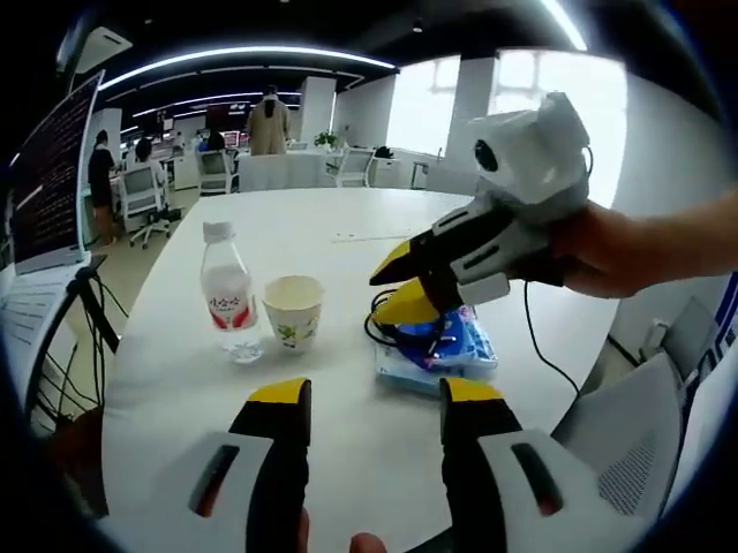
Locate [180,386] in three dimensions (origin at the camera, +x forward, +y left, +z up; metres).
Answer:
(0.194, 0.231, -0.132)

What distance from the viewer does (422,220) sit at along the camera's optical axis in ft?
2.73

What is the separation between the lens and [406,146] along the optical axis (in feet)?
12.85

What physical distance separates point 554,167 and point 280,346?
325 mm

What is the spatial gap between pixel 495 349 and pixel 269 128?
9.278ft

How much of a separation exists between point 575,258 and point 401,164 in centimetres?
413.6

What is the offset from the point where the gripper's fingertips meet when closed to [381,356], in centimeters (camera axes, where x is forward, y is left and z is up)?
(16.1, -0.9, -4.9)

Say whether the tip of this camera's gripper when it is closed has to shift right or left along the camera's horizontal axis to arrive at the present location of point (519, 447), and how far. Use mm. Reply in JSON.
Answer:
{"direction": "right", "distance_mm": 43}

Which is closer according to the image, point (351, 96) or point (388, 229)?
point (388, 229)

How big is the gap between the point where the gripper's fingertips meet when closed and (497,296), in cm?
8.7

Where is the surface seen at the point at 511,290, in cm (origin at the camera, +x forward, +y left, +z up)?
(49.3, -30.7, -3.7)

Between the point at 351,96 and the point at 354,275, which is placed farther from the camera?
the point at 351,96

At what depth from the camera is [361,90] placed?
4.73m

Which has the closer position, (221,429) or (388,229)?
(221,429)

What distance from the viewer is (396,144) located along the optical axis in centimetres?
414.0

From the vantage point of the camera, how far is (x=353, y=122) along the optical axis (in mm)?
5307

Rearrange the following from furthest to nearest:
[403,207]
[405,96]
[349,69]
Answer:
[349,69], [405,96], [403,207]

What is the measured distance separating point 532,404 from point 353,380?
0.789 ft

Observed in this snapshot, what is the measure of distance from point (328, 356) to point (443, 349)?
0.482ft

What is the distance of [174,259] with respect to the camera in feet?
1.35

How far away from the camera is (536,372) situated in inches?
11.39

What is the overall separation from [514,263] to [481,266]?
21 mm

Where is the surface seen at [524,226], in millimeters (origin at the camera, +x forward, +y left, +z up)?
(130, -92, 30)

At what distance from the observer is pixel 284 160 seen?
3.470 ft

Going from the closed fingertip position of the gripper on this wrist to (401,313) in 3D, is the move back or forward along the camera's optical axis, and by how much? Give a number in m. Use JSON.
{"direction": "forward", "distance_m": 0.039}

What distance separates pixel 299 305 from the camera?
0.29 meters

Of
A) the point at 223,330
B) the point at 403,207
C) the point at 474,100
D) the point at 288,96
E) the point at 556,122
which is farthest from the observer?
the point at 288,96
